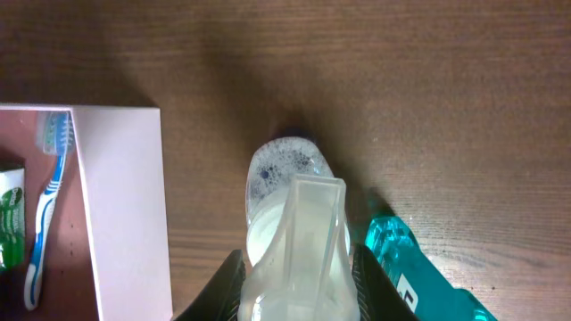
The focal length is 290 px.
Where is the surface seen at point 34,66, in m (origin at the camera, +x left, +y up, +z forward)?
(0.200, 0.075, 0.231)

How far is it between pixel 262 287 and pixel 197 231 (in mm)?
186

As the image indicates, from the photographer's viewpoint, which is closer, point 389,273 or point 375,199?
point 389,273

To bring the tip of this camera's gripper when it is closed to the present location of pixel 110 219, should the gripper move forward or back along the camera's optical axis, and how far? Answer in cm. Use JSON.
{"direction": "forward", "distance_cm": 7.2}

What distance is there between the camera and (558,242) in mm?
238

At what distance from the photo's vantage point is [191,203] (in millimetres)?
246

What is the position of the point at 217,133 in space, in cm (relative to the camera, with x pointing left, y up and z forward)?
(5.3, 2.1, 23.4)

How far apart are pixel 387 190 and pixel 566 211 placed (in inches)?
5.71

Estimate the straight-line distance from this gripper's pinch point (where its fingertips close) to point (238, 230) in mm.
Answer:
160

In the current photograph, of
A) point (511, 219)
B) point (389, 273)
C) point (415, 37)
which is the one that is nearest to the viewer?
point (389, 273)

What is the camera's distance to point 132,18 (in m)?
0.222

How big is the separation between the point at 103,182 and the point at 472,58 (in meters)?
0.265

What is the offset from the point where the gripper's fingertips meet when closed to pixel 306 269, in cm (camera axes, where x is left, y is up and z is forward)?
(-0.7, 0.5, -1.7)

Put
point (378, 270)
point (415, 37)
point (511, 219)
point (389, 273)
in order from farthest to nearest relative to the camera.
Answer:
point (511, 219), point (415, 37), point (389, 273), point (378, 270)

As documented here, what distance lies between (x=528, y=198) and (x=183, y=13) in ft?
1.019

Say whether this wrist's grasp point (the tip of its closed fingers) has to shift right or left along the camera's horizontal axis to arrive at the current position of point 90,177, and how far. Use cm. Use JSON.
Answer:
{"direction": "left", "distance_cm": 10.2}

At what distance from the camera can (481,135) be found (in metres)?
0.225

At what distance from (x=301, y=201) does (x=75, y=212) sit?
25.2 cm

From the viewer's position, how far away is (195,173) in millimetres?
241

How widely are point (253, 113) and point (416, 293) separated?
16.3cm

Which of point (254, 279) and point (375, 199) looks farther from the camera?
point (375, 199)

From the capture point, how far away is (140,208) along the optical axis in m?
0.202

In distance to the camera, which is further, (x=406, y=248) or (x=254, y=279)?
(x=406, y=248)

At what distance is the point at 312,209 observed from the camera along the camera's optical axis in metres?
0.081

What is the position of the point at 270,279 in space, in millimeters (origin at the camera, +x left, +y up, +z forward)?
(3, -33, 79)

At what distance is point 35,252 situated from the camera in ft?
0.812

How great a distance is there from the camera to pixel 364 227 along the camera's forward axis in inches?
9.55
